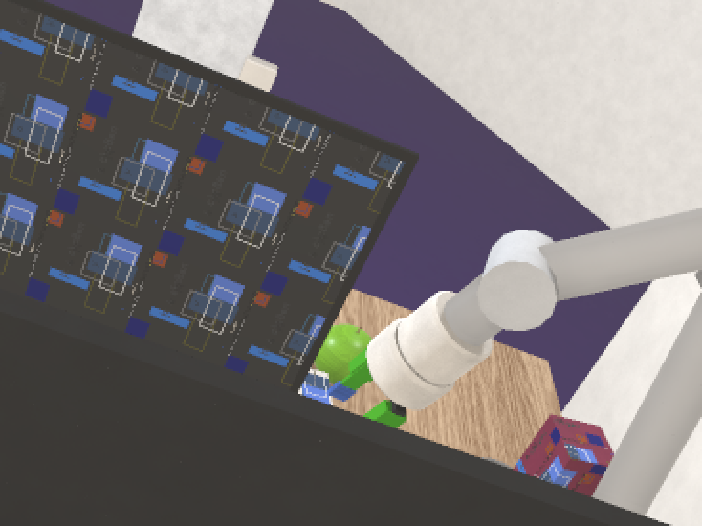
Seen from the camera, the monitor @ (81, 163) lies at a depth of 102 centimeters.
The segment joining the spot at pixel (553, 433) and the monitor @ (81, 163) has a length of 59 centimeters.
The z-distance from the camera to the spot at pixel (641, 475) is 109 centimeters.
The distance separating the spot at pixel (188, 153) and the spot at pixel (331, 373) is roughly 55 centimeters.
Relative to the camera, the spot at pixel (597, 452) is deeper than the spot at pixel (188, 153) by 25 centimeters.
